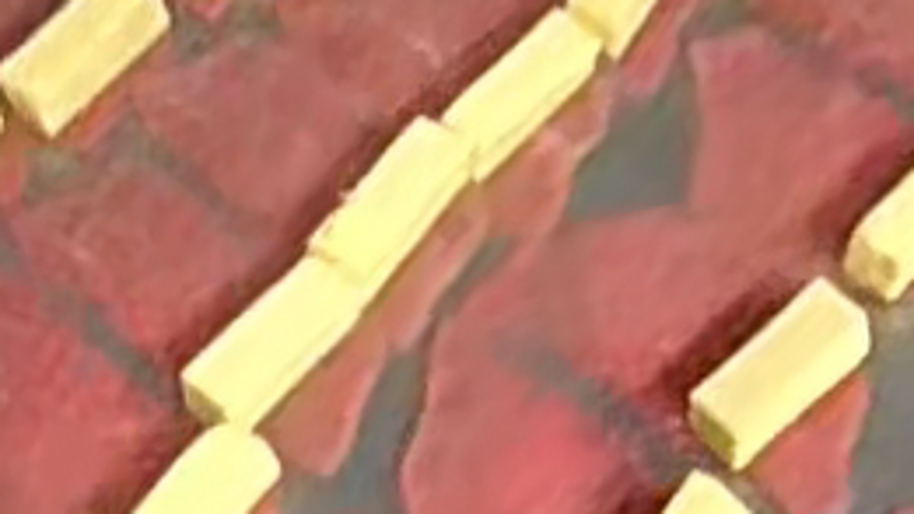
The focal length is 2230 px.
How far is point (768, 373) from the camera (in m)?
0.540
